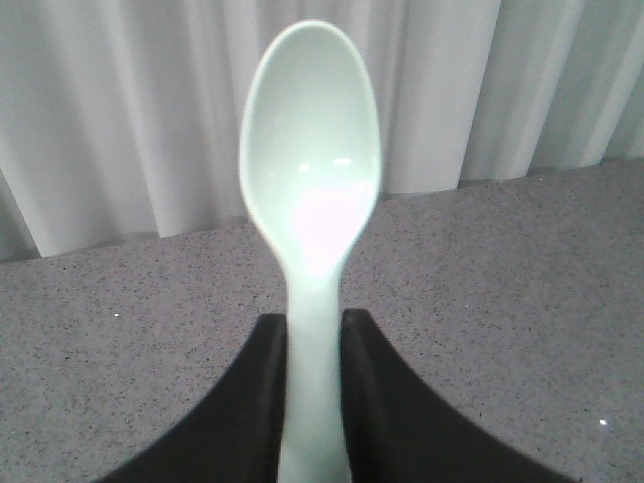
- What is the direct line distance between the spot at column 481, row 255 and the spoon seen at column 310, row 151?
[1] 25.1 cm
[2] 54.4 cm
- [2] 54.4 cm
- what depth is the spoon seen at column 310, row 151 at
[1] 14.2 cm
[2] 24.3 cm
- [1] 14.2 cm
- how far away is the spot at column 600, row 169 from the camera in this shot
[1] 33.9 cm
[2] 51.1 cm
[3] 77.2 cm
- [3] 77.2 cm
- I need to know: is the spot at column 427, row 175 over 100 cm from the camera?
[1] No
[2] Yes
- [1] No
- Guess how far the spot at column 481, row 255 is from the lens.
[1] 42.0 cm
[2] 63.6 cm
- [2] 63.6 cm
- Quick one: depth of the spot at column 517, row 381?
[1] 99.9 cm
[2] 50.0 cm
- [2] 50.0 cm
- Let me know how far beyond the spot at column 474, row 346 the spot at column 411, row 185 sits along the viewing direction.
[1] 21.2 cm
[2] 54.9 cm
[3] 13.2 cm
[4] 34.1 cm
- [1] 21.2 cm
